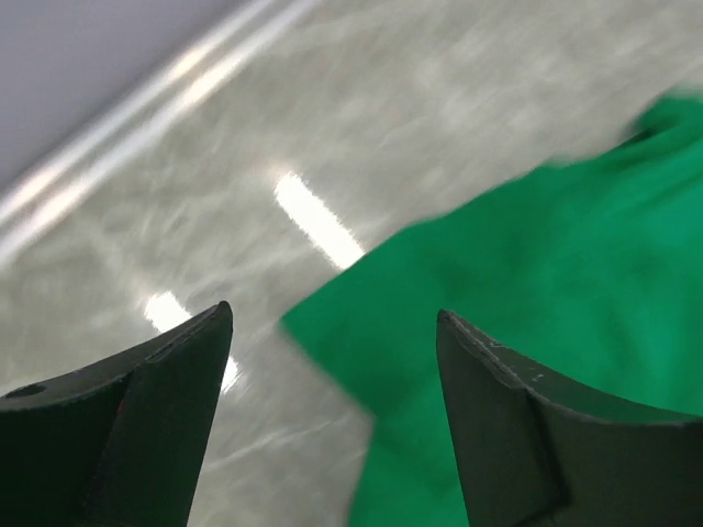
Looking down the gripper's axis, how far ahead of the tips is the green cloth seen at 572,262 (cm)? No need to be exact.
10 cm.
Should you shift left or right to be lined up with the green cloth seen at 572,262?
Right.
